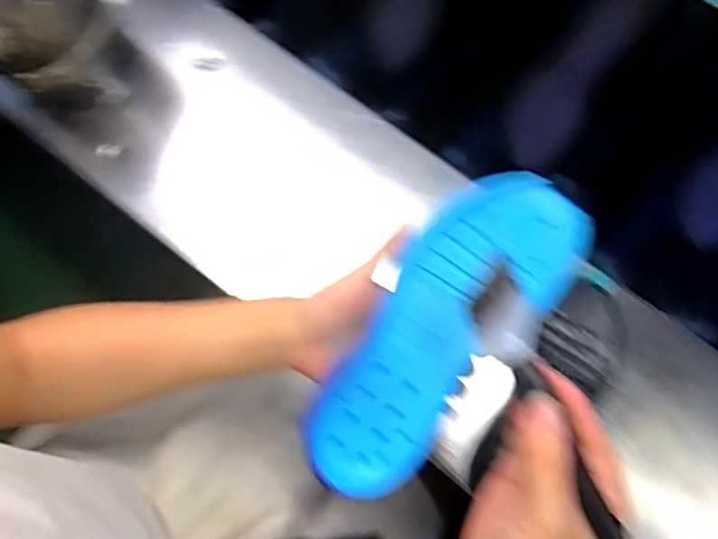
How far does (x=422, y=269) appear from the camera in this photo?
36.0 centimetres

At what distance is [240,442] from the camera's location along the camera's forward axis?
448mm

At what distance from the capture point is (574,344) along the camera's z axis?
0.50 meters

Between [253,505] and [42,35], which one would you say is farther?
[42,35]

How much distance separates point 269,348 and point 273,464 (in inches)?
4.78

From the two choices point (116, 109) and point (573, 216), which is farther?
point (116, 109)

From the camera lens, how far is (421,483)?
53.0 cm

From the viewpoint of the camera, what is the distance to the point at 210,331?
1.227 ft

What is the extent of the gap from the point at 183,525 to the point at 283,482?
0.273ft

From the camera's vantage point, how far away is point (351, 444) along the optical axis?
370mm

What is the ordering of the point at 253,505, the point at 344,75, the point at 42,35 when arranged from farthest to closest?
1. the point at 344,75
2. the point at 42,35
3. the point at 253,505

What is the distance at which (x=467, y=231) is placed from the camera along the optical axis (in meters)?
0.35

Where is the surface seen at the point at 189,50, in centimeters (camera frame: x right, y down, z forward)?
(-17.5, -22.7, 59.3)

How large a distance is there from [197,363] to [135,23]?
15.87 inches

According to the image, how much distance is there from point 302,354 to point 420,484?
9.05 inches

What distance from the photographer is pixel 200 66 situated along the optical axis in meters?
0.60

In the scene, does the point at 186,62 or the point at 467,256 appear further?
the point at 186,62

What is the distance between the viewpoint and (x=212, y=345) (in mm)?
373

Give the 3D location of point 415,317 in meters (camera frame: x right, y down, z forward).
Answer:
(0.036, 0.031, 0.364)

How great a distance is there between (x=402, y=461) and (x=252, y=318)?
0.13 metres

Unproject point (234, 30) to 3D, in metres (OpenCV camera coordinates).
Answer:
(-0.129, -0.248, 0.594)

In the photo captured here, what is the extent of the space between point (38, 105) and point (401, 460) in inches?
19.41

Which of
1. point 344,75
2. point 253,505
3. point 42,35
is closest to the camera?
point 253,505
